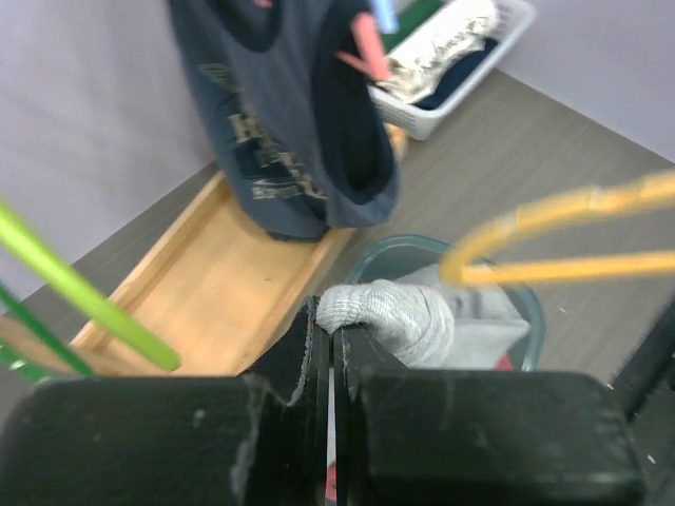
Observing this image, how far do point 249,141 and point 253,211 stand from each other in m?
0.097

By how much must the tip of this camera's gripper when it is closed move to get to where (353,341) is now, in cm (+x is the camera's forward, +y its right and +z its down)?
(-5.1, 0.7, 0.2)

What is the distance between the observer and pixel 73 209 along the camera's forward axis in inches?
24.63

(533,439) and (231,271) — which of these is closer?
(533,439)

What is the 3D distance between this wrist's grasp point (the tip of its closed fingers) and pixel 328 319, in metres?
0.035

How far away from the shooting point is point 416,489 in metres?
0.029

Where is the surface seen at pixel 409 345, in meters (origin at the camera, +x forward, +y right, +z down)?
(0.130, 0.022, 0.028)

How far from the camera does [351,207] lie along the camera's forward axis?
0.459 metres

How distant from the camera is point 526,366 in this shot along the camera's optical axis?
1.521 ft

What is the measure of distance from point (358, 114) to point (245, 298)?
34.8 centimetres

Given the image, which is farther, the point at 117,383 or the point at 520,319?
the point at 520,319

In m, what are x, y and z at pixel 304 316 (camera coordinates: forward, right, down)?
(0.118, -0.010, 0.018)

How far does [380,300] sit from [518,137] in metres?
0.727

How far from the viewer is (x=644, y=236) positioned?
63.2cm

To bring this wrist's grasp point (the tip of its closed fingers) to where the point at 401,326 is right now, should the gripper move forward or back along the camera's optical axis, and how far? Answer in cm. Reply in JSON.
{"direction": "back", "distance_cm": 2.4}

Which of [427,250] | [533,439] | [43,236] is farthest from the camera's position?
[43,236]

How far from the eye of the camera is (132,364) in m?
0.586

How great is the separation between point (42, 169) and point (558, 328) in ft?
2.441

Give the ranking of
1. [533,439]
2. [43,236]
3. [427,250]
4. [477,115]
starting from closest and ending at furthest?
[533,439] → [427,250] → [43,236] → [477,115]

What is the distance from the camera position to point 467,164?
717 millimetres

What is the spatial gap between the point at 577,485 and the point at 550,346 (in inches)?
24.09

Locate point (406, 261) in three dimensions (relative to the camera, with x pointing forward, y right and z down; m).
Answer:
(0.557, 0.091, 0.009)

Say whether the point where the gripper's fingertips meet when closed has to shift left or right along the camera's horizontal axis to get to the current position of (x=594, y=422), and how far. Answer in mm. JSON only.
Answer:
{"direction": "right", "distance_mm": 23}

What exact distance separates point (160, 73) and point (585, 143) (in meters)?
0.707

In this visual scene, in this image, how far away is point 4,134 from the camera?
19.68 inches

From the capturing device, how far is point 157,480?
0.095ft

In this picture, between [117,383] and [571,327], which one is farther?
[571,327]
